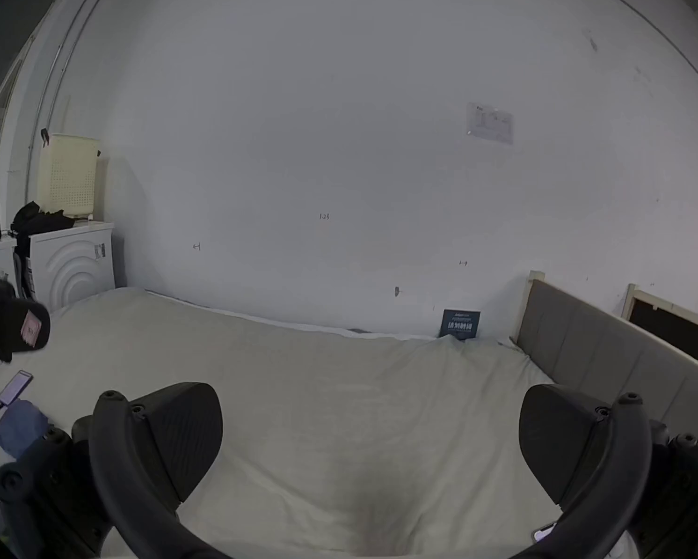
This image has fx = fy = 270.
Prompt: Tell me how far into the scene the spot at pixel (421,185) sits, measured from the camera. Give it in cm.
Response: 100.8

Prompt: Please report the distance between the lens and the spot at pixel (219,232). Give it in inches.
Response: 45.1

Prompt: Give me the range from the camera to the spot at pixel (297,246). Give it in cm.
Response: 111.9

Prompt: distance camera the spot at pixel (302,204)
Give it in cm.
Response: 107.8

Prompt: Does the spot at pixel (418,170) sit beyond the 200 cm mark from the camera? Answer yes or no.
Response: No

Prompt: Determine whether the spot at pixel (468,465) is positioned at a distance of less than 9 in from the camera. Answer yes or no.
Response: No

